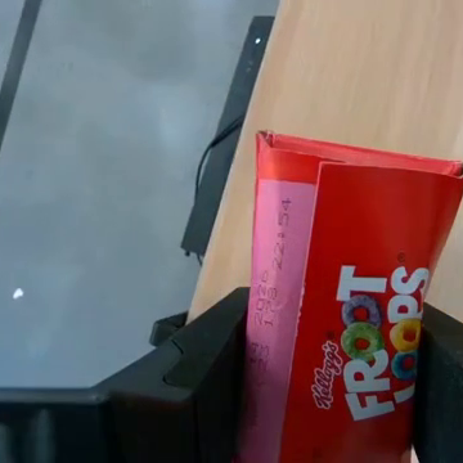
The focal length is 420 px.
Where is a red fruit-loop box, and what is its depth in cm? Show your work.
Location: (356, 205)
Opposite edges: (250, 297), (420, 308)
Size in pixels = sqrt((420 - 250)^2 + (308 - 297)^2) = 170 px
Real size ≈ 3.1 cm
Distance from the camera = focal length * real size / size in pixels = 420 * 3.1 / 170 = 7.7 cm
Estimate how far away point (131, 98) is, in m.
1.391
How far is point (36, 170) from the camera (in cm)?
146.6
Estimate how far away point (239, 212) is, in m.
0.221
